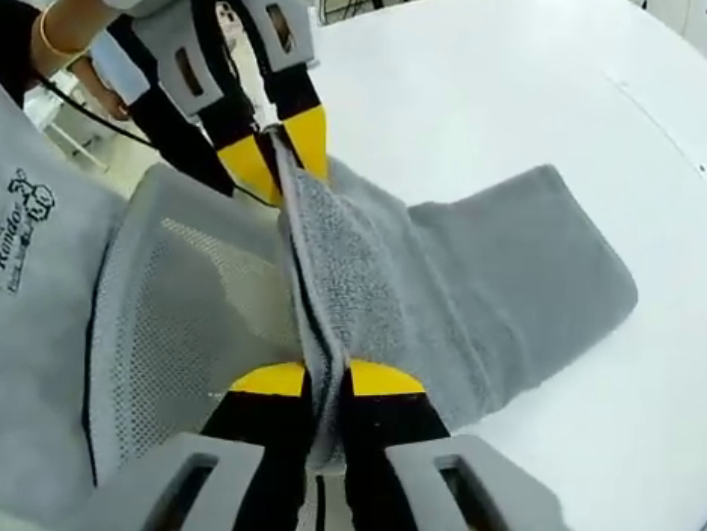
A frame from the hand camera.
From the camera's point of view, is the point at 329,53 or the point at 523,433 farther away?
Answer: The point at 329,53.
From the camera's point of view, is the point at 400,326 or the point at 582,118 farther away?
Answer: The point at 582,118.
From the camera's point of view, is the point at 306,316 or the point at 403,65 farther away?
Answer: The point at 403,65.
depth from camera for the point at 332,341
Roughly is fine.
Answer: Approximately 113 millimeters.
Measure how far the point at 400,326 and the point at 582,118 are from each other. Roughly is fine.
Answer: Approximately 403 millimeters.
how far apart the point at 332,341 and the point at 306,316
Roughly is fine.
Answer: Approximately 14 millimeters.
